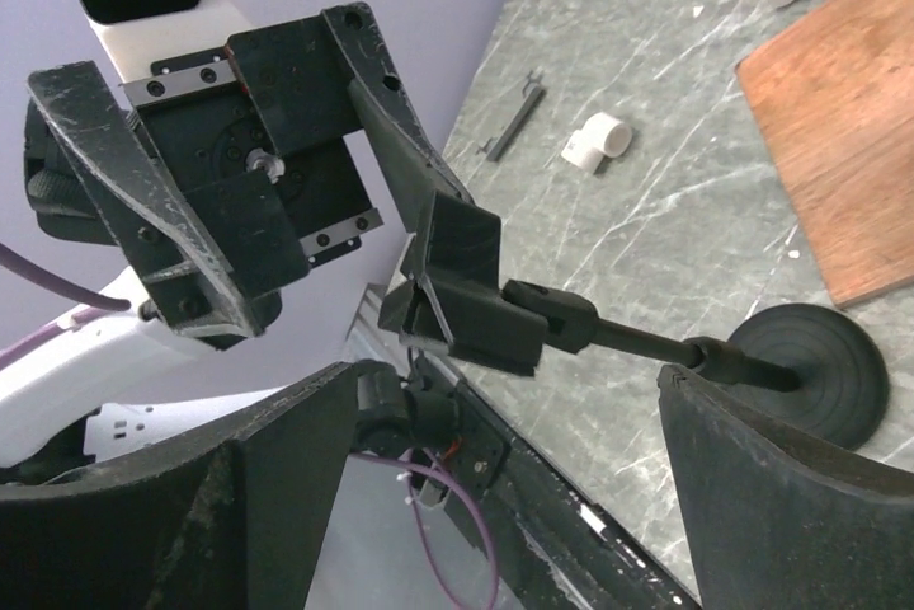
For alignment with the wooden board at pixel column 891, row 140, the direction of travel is right.
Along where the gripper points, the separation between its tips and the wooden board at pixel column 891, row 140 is 0.230 m.
